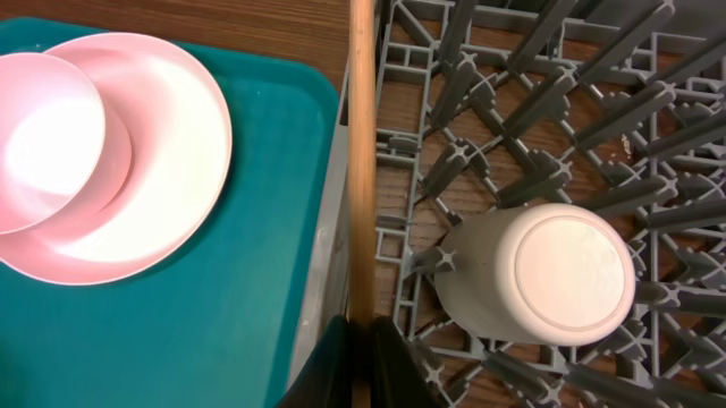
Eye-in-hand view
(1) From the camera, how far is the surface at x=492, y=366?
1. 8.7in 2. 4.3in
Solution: 1. 8.7in
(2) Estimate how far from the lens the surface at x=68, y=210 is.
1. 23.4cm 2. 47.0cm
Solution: 1. 23.4cm
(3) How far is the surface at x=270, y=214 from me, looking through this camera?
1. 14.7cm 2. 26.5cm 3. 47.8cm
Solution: 2. 26.5cm
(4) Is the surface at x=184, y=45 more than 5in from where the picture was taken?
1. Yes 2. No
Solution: 1. Yes
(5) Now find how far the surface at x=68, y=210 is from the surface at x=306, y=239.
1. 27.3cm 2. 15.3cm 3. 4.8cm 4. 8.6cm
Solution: 2. 15.3cm
